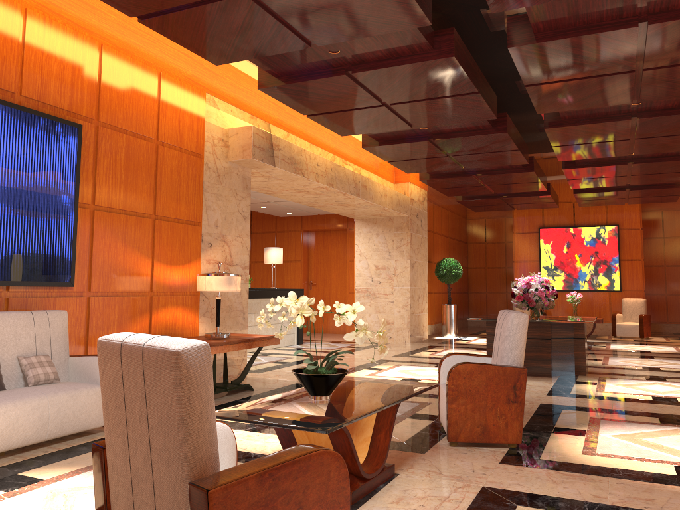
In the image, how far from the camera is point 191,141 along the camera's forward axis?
6748 millimetres

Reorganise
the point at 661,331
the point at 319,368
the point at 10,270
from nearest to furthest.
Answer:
1. the point at 319,368
2. the point at 10,270
3. the point at 661,331

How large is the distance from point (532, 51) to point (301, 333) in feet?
26.7

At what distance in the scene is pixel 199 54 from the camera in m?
5.44

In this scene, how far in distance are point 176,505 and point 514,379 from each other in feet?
10.00

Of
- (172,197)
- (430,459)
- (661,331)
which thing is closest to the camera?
(430,459)

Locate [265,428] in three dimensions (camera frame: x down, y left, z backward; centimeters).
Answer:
(159, 60, -475)

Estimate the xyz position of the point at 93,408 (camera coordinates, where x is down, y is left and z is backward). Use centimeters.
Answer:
(134, 186, -443)

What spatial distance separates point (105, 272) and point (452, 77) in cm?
391

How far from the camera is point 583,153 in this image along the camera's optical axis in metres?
9.26

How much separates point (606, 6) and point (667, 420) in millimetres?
3560

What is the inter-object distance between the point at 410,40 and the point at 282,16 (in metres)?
1.29

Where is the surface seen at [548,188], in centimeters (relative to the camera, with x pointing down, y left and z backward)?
(-96, -472, -1330)

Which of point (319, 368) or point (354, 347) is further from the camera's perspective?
point (354, 347)

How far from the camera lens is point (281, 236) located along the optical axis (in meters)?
15.7

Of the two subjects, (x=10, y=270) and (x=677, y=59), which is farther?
(x=677, y=59)

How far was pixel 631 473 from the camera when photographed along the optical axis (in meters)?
3.63

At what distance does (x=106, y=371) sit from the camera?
1980mm

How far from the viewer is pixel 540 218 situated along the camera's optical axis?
1619cm

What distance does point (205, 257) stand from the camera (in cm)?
697

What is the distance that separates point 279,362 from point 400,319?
4.23 meters

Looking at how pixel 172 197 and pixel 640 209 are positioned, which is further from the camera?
pixel 640 209

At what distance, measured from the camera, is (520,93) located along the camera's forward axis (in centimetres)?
912
